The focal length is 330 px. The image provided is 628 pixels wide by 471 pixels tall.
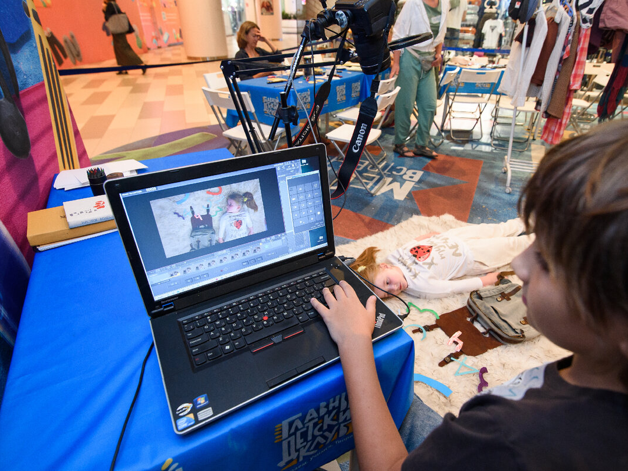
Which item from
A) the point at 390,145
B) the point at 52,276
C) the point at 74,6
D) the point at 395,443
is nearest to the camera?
the point at 395,443

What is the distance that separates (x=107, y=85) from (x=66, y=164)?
6.13 m

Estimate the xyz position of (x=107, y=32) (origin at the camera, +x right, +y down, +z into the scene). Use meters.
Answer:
(-4.73, -4.67, 7.68)

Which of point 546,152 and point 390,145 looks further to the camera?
point 390,145

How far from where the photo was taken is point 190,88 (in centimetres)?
647

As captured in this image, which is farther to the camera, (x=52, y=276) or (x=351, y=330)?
(x=52, y=276)

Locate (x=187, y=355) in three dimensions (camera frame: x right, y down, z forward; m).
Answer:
(-0.23, 0.22, 0.61)

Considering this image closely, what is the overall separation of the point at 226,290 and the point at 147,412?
0.28 metres

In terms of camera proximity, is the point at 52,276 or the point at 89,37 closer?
the point at 52,276

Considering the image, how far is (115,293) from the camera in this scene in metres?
0.81

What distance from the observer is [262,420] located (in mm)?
542

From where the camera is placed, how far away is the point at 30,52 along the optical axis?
1609 millimetres

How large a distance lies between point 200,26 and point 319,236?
9618 mm

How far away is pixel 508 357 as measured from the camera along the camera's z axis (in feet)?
4.66

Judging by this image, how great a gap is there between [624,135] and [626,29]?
292 centimetres

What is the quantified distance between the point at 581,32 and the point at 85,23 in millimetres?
8893

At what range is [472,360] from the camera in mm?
1427

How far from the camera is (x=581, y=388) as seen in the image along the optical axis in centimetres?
38

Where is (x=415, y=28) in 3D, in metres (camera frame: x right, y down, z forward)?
(0.97, -1.97, 3.09)

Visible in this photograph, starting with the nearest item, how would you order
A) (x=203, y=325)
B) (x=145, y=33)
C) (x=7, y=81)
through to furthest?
(x=203, y=325) < (x=7, y=81) < (x=145, y=33)

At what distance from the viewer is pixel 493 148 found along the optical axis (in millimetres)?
3824

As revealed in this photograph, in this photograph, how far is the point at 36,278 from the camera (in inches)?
33.7

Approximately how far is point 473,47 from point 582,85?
2.27 metres
